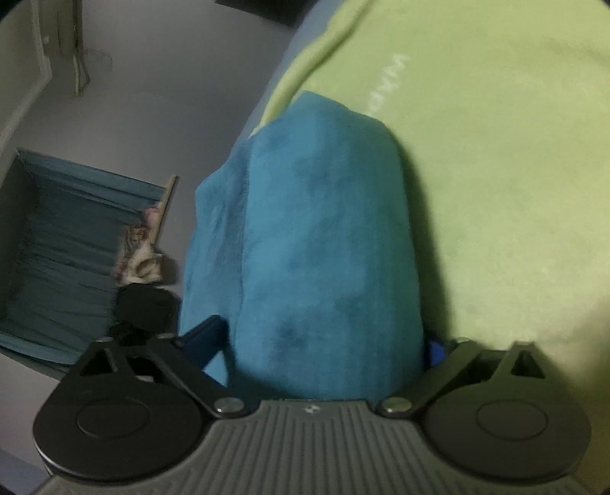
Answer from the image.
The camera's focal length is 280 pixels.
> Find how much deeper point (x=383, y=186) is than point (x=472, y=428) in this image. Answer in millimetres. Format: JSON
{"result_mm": 81}
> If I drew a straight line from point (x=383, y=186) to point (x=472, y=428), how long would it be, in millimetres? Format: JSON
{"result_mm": 107}
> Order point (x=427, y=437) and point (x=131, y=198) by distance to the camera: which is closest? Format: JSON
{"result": "point (x=427, y=437)"}
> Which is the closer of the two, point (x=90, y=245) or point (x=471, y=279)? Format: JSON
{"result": "point (x=471, y=279)"}
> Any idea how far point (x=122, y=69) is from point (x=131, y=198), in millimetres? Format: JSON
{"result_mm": 1107}
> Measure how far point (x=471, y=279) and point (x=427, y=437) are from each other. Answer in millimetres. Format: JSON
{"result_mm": 85}
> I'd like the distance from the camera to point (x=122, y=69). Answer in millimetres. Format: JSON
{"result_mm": 1493}
